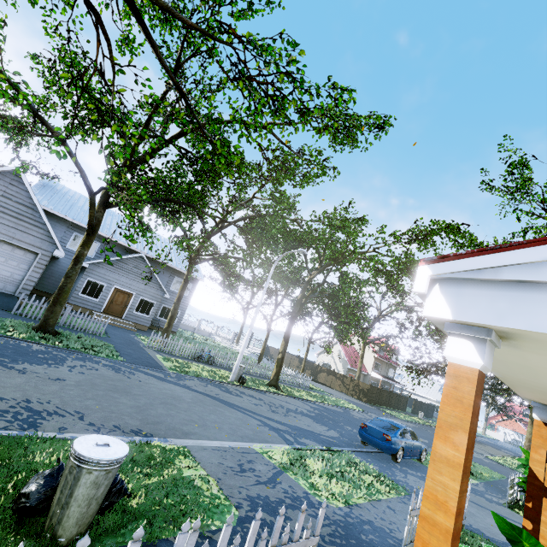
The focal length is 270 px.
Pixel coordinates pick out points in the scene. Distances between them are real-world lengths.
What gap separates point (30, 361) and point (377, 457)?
13261 millimetres

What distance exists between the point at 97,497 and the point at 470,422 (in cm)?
413

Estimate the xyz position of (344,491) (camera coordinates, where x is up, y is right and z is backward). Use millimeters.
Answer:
(-5580, 1831, -7016)

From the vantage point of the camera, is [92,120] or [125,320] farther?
[125,320]

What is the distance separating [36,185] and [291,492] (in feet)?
92.2

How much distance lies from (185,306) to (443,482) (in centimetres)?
2891

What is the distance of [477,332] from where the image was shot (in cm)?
132

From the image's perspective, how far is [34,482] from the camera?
3.37 m

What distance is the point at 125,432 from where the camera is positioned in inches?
246

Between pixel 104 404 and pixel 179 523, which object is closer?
pixel 179 523

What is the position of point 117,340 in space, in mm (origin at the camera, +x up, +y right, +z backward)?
(-3841, -8929, -15656)

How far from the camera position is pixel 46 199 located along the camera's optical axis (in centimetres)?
2148

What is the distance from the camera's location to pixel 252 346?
5206cm

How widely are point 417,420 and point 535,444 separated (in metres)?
37.7

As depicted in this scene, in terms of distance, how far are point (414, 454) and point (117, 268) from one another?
74.5 ft

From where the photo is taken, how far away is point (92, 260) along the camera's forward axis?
21.5 m

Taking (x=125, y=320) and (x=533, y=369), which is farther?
(x=125, y=320)

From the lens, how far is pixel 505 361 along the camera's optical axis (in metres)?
1.82

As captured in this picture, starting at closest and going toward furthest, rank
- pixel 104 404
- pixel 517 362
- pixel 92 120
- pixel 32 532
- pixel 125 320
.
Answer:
pixel 517 362, pixel 32 532, pixel 104 404, pixel 92 120, pixel 125 320

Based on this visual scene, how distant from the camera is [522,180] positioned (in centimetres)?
3012

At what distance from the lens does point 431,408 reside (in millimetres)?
46312

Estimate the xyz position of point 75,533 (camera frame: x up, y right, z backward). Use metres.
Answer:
(-2.98, -2.27, -3.13)

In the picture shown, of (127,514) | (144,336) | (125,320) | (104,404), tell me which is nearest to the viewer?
(127,514)
